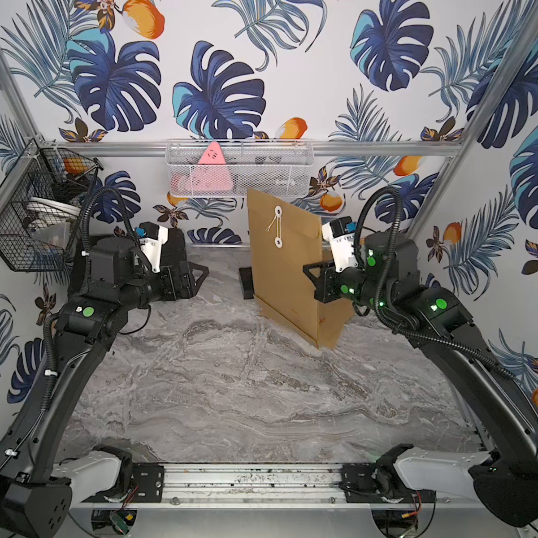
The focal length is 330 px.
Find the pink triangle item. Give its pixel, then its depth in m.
(212, 173), 0.927 m
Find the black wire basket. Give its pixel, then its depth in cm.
(26, 223), 85.8 cm
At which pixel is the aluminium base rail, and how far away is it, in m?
(188, 487), 0.773 m
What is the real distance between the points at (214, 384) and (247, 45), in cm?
83.8
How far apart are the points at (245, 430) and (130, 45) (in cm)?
95.9
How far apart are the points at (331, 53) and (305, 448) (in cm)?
94.3
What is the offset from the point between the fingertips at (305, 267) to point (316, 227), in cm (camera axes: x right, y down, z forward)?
0.2, -6.8, -8.1
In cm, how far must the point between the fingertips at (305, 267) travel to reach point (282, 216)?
11.5
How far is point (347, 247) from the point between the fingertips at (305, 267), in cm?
12.0
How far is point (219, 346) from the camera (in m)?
0.99
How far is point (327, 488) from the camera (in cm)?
77.3
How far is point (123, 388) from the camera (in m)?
0.90
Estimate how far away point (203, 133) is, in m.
0.94
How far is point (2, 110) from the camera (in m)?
0.83
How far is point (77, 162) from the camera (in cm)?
96.3
